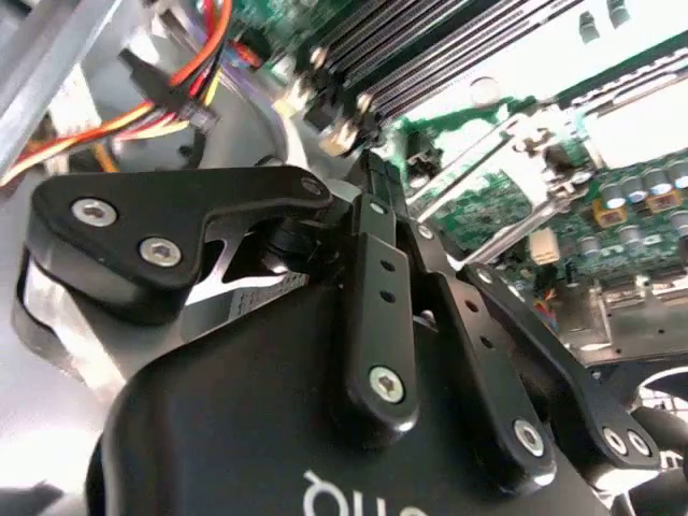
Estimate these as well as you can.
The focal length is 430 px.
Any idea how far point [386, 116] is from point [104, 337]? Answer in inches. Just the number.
4.2
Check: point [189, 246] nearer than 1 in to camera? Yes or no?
no
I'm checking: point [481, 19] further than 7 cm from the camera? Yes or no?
yes
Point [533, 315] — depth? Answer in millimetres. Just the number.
121
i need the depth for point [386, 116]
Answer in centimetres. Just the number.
14.2
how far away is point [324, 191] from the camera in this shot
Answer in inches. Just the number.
4.7
